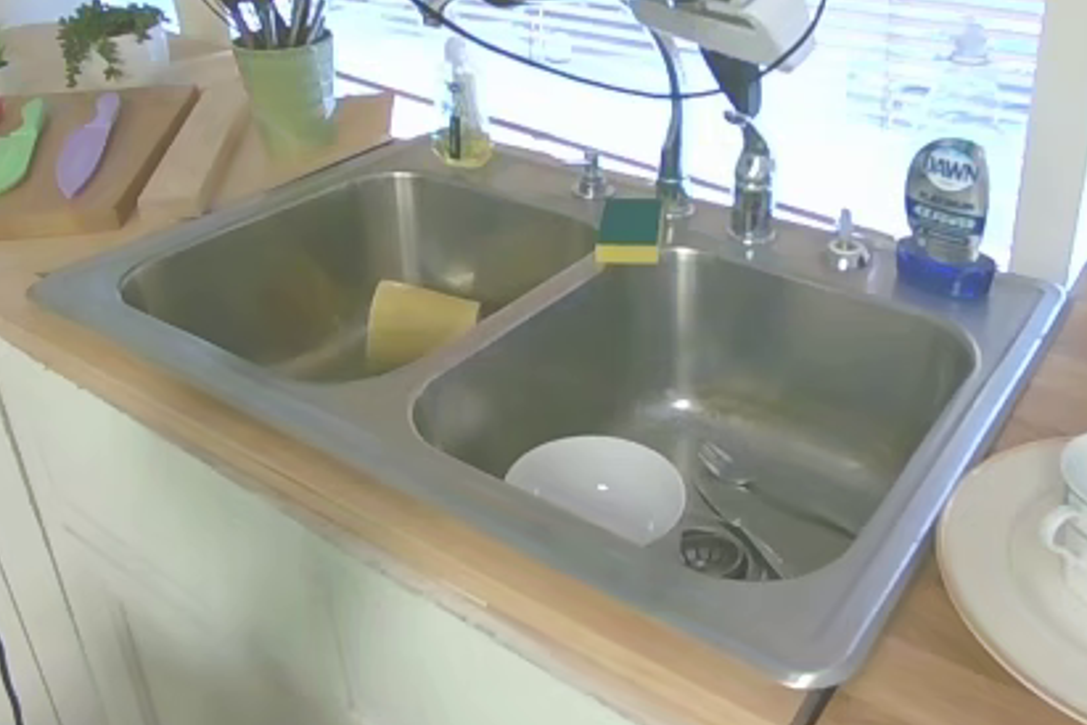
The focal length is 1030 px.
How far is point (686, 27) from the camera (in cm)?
90.4
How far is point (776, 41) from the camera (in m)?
0.809
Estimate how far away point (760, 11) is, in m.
0.798
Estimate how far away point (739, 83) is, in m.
0.922
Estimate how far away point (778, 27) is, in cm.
80.7
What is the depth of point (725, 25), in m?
0.851
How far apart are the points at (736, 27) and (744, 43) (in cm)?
1.6
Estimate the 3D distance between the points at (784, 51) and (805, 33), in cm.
2.5
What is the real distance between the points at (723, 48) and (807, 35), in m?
0.083
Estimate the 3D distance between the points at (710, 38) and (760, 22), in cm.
9.3
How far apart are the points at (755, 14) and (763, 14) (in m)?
0.007
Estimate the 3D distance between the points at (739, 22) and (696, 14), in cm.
5.2
